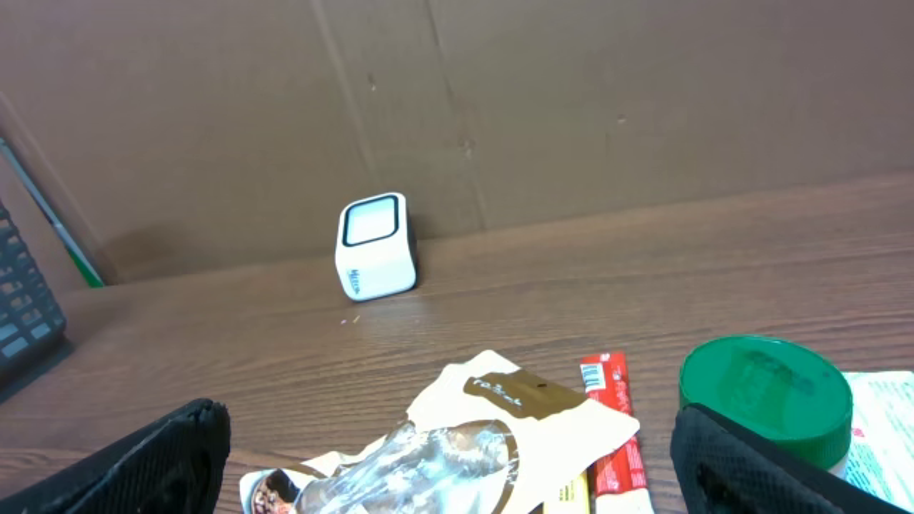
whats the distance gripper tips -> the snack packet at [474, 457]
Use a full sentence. From the fingertips, the distance to the snack packet at [474, 457] comes to 0.208 meters.
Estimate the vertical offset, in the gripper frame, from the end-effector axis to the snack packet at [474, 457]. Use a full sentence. The TCP, moving up or down in the gripper frame to center on the snack packet at [474, 457], needs to go 0.159 meters down.
